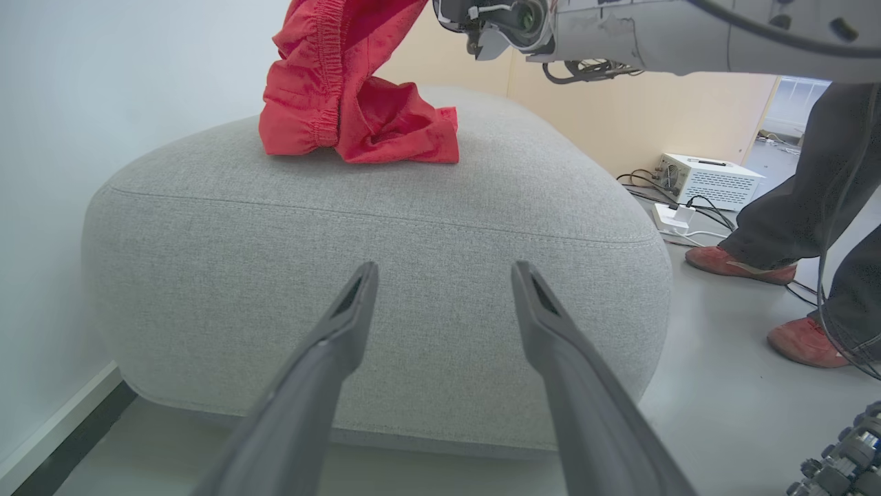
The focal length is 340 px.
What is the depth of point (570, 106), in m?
1.355
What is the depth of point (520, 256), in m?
0.259
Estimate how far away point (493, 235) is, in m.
0.267
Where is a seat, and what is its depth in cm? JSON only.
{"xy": [378, 226], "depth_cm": 26.3}
